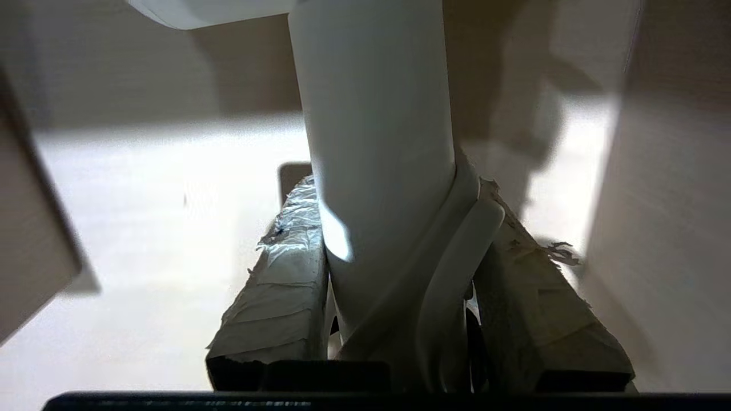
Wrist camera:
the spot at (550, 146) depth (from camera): 16 centimetres.
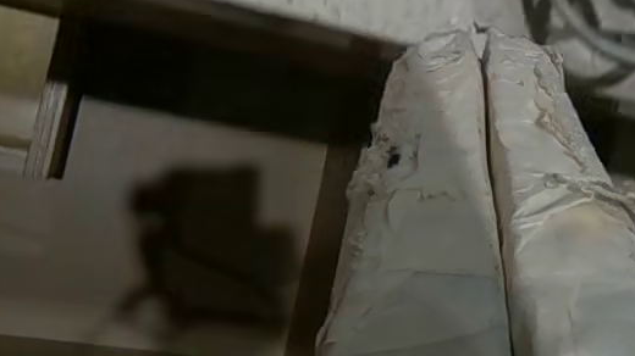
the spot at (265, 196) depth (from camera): 75 centimetres.
